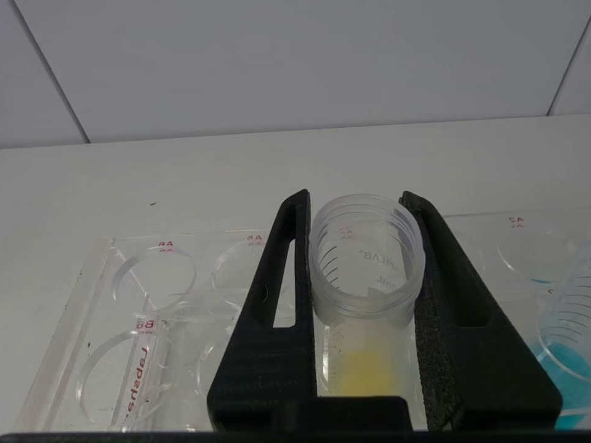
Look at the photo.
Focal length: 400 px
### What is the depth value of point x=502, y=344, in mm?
70

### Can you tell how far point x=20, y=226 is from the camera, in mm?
288

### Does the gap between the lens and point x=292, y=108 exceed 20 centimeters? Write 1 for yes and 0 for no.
1

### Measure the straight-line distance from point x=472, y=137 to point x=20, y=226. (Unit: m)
0.347

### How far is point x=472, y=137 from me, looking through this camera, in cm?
31.9

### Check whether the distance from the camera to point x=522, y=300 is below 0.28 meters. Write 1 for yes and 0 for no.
1

